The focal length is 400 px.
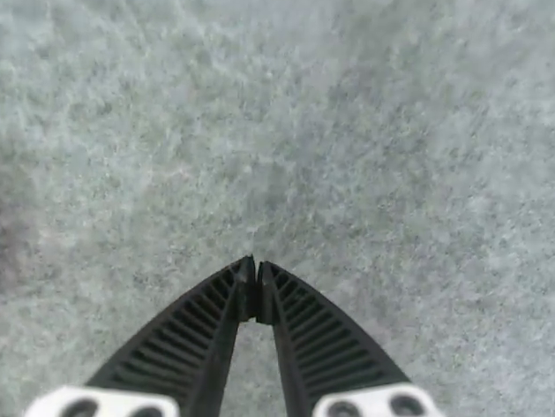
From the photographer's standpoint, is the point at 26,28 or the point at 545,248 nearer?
the point at 26,28

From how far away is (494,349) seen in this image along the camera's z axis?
17.0cm

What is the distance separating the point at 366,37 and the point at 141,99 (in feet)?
0.296

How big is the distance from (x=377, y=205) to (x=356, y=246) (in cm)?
1.9

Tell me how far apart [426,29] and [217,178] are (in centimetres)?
10.2

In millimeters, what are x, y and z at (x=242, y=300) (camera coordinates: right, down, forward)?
(-10, 27, 118)

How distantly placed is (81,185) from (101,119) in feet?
0.084

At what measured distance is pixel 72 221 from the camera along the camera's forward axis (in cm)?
15.0

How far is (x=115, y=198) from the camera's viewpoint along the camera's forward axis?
151 millimetres

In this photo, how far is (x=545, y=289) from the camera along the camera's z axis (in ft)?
0.565

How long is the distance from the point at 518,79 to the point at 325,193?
0.093 metres

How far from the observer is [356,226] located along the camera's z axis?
162mm

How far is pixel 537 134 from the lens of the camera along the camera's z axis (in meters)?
0.168

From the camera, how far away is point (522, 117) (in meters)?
0.167

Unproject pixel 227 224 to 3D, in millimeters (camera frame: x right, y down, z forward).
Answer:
(-20, 6, 155)

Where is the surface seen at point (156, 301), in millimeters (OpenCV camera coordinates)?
(-46, 36, 154)

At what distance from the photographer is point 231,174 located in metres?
0.155

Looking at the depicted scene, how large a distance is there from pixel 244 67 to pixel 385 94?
2.22 inches

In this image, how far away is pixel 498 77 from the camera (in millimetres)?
165
